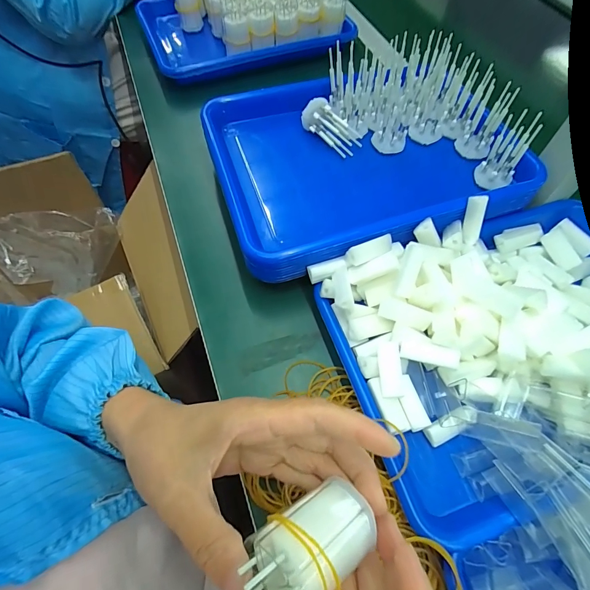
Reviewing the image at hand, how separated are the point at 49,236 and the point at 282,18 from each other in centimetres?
52.8

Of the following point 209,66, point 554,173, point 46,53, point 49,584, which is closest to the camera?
point 49,584

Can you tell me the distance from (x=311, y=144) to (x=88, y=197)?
424 mm

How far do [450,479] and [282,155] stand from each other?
1.232 ft

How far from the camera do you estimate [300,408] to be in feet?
0.59

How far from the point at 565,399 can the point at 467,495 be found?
0.11 m

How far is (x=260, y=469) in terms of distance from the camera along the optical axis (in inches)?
8.57

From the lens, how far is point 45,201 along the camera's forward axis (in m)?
0.58

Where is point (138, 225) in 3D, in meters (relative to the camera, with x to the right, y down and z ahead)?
(-0.312, -0.139, 0.702)

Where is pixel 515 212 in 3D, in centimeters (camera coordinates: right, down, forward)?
(24.4, -9.1, 38.8)

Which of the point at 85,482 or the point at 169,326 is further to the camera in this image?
the point at 169,326

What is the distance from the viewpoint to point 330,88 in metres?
0.44

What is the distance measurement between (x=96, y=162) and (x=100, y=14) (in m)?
0.36

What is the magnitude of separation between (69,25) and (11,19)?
0.538 ft

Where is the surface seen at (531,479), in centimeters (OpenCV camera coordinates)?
(17.9, 13.9, 26.5)

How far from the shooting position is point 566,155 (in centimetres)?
37.3

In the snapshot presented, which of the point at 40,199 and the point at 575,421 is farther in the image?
the point at 40,199

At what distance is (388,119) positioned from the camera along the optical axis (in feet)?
1.40

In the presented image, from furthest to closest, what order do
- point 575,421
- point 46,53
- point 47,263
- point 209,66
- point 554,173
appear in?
point 46,53 → point 47,263 → point 209,66 → point 554,173 → point 575,421

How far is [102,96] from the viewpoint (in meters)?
0.85

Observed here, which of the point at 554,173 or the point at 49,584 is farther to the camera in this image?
the point at 554,173

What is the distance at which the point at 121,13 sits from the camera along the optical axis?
682mm

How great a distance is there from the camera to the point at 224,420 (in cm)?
18.6
